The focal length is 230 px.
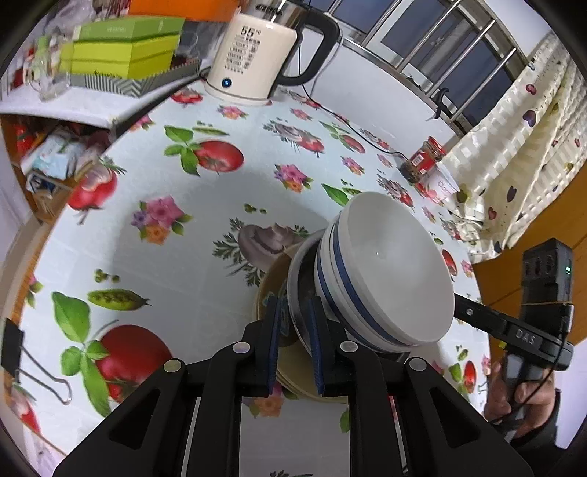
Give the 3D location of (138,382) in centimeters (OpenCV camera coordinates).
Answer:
(-11.3, 9.9, 11.4)

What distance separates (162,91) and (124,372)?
458 mm

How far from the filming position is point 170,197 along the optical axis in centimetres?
20.3

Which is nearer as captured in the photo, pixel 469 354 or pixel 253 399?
pixel 253 399

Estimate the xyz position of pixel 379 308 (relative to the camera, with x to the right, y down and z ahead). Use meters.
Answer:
(0.041, 0.029, 0.097)

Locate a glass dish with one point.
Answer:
[299, 293]

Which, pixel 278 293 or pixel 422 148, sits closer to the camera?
pixel 278 293

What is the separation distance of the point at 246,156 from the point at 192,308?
211 millimetres

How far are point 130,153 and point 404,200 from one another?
0.503 metres

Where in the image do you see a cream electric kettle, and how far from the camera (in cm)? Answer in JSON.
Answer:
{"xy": [253, 62], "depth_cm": 29.3}

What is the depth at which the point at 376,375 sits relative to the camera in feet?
0.206

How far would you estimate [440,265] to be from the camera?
0.509 ft

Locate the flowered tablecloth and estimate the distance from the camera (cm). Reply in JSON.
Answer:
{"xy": [205, 257], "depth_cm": 19.1}

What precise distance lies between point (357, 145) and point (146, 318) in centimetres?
53.5

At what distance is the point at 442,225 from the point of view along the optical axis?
1.654 feet

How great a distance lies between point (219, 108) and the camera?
326mm

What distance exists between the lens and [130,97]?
0.837 feet

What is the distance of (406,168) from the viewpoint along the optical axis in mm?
524

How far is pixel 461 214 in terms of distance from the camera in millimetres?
663

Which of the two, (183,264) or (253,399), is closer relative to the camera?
(253,399)
